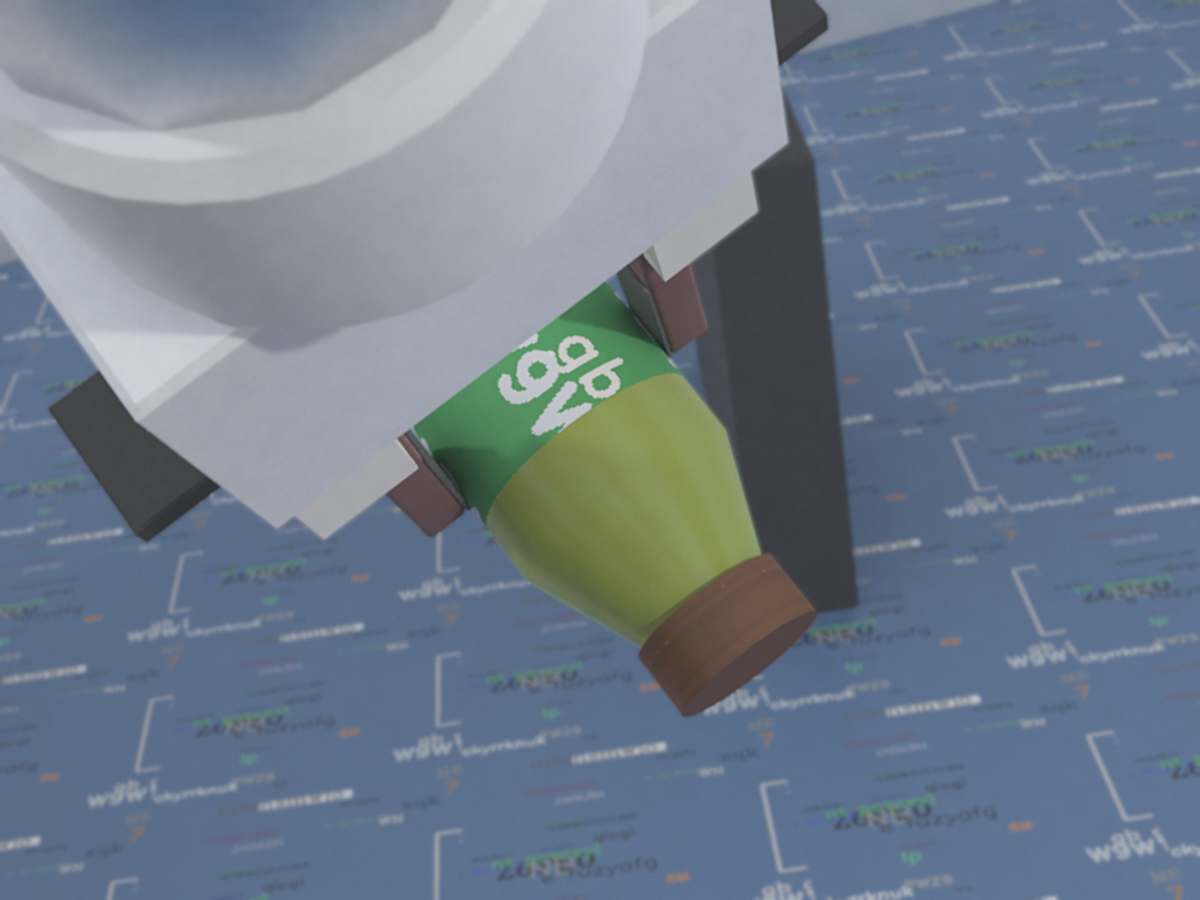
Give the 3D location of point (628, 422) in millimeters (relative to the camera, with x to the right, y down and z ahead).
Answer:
(5, -5, 381)

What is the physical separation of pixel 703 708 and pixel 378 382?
5.49 inches

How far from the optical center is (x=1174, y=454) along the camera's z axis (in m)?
2.073

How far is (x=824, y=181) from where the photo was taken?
110.52 inches

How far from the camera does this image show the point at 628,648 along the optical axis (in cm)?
190.8

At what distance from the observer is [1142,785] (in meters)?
1.645

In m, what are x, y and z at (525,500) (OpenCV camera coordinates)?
(-0.013, 0.009, 0.384)

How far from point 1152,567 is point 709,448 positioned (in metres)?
1.589

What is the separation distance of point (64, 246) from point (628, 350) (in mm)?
158

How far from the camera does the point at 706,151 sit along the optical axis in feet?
0.929

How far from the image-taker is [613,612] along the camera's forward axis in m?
0.386

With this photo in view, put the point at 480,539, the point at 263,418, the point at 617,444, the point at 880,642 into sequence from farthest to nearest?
the point at 480,539 → the point at 880,642 → the point at 617,444 → the point at 263,418

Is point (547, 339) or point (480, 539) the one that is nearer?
point (547, 339)

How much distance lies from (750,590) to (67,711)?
1653mm

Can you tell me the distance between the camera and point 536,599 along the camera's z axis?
2.001 meters

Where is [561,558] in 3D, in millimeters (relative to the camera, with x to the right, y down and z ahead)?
(-7, 19, 384)

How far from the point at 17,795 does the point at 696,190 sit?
5.434 feet

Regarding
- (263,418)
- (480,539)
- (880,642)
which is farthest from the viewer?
(480,539)

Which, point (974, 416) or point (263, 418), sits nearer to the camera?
point (263, 418)

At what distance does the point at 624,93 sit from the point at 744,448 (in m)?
1.602

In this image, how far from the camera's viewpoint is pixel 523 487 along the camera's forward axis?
38.4 cm

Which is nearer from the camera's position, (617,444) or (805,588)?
(617,444)

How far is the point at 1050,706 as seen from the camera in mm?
1749
